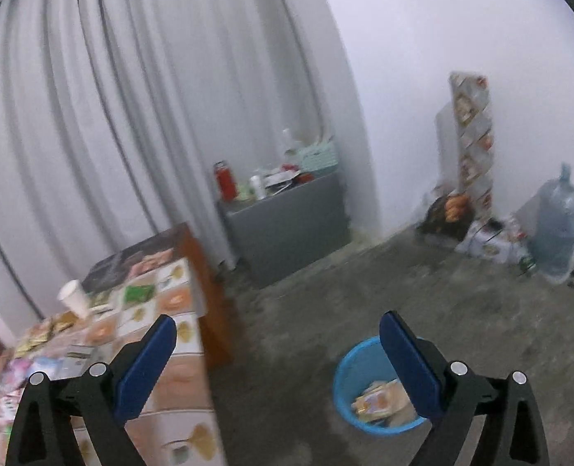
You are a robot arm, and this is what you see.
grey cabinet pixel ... (290, 226)
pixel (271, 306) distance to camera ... 1.09 metres
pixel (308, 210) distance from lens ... 1.18 metres
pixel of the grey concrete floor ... (422, 304)
